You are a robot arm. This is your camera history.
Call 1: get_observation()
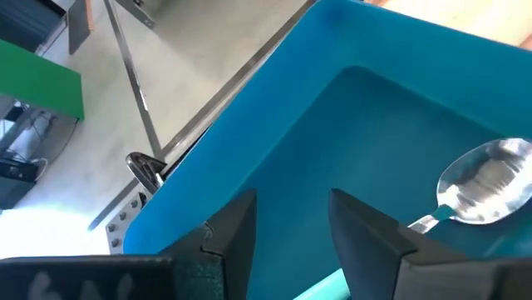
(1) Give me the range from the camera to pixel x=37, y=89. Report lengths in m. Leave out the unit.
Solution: 2.4
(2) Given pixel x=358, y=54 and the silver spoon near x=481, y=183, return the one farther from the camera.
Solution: pixel x=358, y=54
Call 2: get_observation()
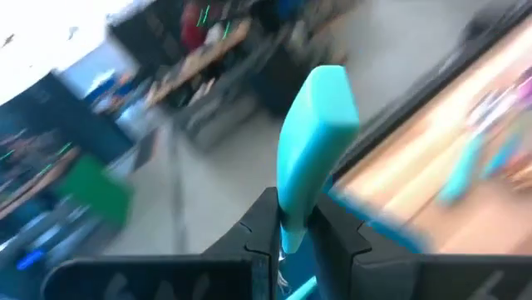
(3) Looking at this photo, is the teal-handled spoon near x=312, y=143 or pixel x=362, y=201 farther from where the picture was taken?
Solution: pixel x=362, y=201
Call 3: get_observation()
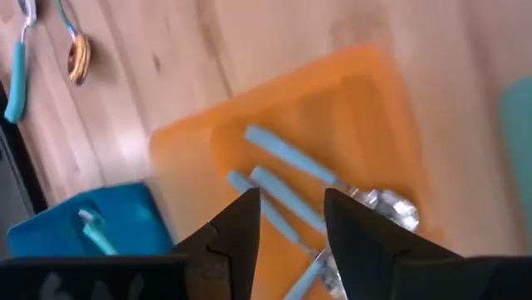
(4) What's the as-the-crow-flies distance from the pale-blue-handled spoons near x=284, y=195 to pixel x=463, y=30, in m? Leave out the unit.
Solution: 0.2
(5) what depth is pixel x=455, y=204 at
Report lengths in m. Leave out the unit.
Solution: 0.2
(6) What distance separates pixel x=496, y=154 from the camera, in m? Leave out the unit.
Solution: 0.2
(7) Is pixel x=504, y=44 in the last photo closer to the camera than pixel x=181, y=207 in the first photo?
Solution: yep
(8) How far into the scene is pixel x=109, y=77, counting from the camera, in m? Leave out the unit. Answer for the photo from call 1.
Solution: 2.6
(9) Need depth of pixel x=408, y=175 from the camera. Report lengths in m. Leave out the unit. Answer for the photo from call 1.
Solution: 0.2
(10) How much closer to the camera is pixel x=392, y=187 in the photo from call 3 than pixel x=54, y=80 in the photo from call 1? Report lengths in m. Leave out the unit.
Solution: 2.4
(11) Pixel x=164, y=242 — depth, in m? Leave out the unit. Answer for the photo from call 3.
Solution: 0.3
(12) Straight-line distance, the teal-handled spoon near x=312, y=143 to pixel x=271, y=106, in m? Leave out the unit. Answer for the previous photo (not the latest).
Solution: 2.4
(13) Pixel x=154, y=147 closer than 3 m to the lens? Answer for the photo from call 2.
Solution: nope
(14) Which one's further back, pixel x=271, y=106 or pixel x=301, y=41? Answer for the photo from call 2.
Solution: pixel x=301, y=41
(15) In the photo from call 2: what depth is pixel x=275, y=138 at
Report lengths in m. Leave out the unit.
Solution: 2.4
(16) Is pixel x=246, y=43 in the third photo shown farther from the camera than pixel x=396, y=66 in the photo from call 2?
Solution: nope
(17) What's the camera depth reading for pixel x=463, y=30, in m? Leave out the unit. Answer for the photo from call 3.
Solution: 0.2
